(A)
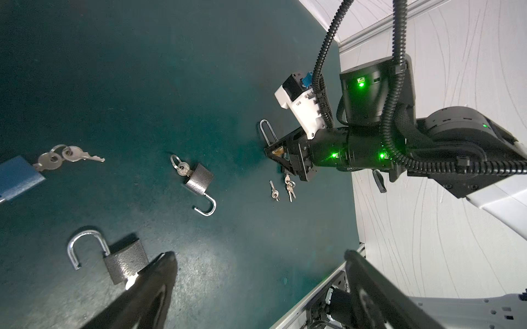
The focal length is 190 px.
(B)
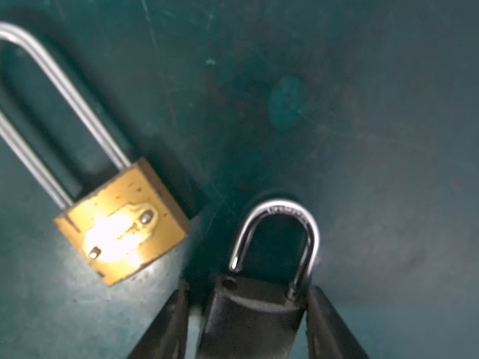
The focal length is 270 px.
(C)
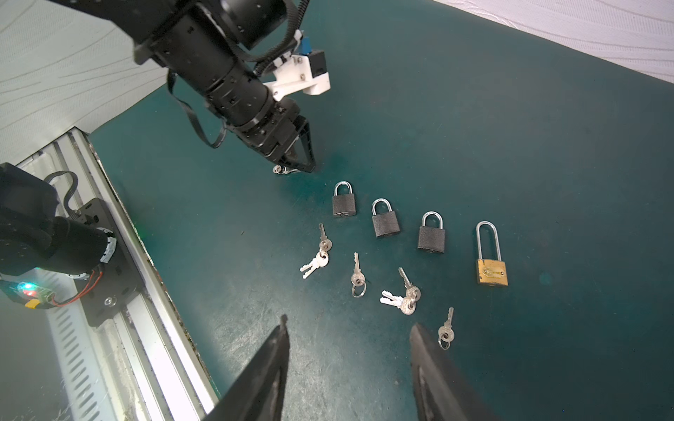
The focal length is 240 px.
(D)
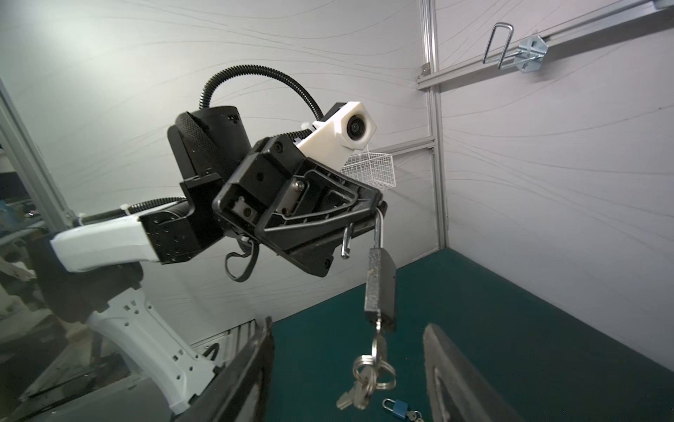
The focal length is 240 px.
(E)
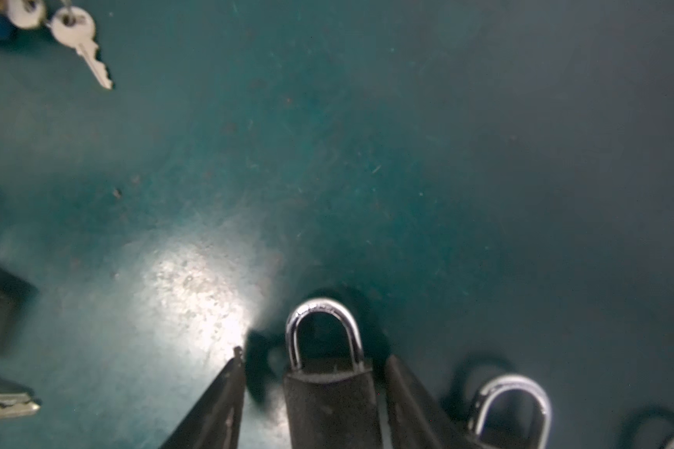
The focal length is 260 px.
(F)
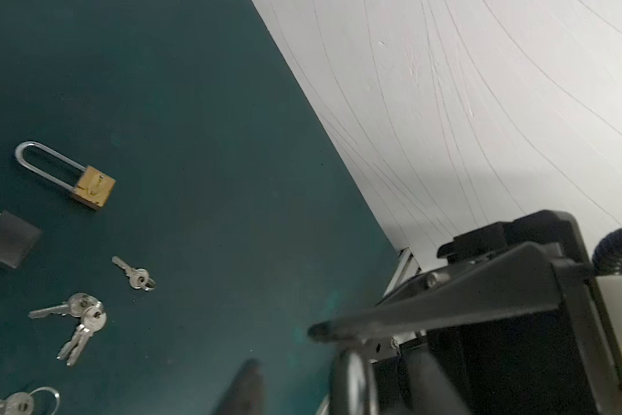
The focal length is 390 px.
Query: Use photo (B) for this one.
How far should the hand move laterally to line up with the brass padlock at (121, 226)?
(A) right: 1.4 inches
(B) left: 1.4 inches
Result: (B)
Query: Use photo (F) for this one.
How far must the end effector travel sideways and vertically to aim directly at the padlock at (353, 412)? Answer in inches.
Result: right: 0.2 inches / down: 0.6 inches
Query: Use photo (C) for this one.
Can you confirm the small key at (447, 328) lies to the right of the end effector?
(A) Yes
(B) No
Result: (A)
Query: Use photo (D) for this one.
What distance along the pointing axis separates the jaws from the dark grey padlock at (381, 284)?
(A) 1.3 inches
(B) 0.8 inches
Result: (B)
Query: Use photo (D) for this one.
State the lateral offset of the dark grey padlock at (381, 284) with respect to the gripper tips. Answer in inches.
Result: right: 0.6 inches
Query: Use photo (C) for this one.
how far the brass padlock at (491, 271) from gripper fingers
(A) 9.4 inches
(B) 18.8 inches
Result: (A)
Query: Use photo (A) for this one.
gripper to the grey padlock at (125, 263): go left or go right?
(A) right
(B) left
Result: (B)
